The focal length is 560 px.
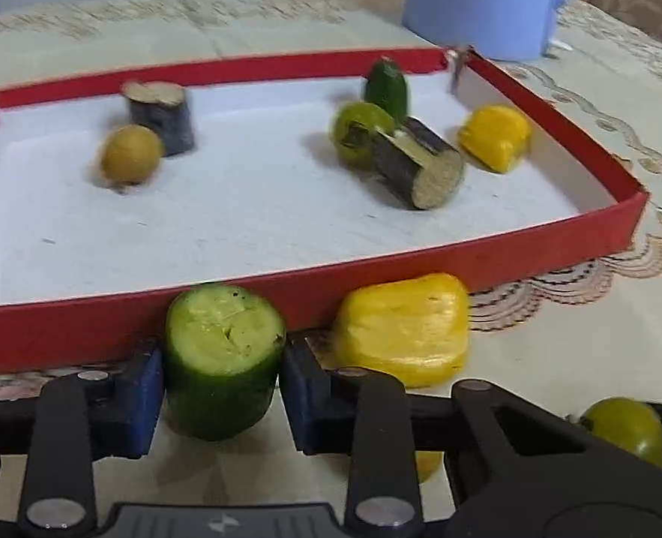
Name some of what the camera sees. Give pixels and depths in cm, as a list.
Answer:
- red tray [455,265]: 20.8 cm
- yellow fruit chunk [407,326]: 18.9 cm

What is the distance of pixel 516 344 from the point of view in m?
0.218

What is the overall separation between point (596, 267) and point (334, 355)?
0.499 feet

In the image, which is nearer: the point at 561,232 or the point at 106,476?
the point at 106,476

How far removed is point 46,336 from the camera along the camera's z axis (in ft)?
0.533

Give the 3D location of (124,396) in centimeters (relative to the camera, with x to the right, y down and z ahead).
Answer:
(-3.9, 2.5, 10.2)

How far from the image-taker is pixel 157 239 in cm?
23.3

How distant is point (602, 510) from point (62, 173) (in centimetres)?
27.7

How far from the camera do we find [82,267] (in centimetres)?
21.4

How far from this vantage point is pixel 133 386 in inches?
4.16

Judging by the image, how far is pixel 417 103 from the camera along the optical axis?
14.39 inches

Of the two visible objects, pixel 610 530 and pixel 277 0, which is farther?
pixel 277 0

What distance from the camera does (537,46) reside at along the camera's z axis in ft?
1.633

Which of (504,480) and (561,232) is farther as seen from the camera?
(561,232)

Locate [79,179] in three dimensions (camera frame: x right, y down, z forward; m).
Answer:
(-0.126, -0.044, 0.260)

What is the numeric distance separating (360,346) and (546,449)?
10.6 centimetres

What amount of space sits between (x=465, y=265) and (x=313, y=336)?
0.208 ft

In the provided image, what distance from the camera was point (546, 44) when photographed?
1.669ft
